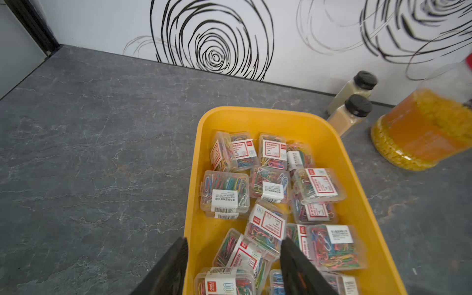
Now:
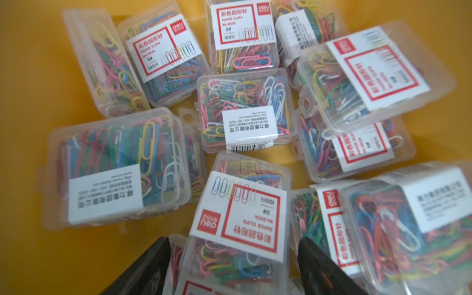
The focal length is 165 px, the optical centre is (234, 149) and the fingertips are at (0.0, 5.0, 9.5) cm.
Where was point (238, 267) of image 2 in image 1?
[265, 239]
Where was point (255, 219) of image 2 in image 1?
[273, 225]
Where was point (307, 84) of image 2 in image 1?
[297, 181]
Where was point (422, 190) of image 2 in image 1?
[333, 228]
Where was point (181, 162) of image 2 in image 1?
[246, 196]
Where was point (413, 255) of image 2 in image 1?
[329, 254]
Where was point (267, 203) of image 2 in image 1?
[277, 221]
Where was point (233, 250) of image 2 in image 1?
[264, 233]
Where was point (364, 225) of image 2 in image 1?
[313, 239]
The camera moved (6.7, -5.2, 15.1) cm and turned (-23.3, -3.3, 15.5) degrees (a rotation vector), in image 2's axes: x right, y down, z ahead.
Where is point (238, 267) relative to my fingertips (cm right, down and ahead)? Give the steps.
Match in image 1: (265, 239)
Lens distortion: small
Without the rotation = (265, 239) rotated by (23.3, 3.3, -15.5) degrees = (283, 155)
Parallax in y = 155 - 267 = -112 px
Pixels from centre = 155 - 149 = 6 px
Depth = (focal length · move down - pixels from centre · move ahead) / parallax = (165 · (-5.2) - 6 · 15.1) / (-112) = (-858 - 90.6) / (-112) = -948.6 / (-112) = 8.5 cm
Right of the camera ≈ 0.2 cm
Down from the camera ≈ 5.7 cm
From the fingertips = (right, down, depth) - fingertips = (0.2, 5.7, 8.5) - (0.0, 5.0, 9.5) = (0.2, 0.7, -1.0) cm
Would closing now pinch that exact spot? yes
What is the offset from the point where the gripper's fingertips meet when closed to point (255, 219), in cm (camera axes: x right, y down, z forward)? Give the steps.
Match in image 1: (273, 225)
Lens distortion: small, but non-square pixels can throw off triangulation
Depth ≈ 8.9 cm
Right of the camera ≈ 1.1 cm
Down from the camera ≈ 3.5 cm
From the fingertips = (right, down, depth) - fingertips = (1.1, 3.5, 8.9) - (0.0, 5.0, 9.5) = (1.1, -1.5, -0.6) cm
Would closing now pinch that exact spot? maybe
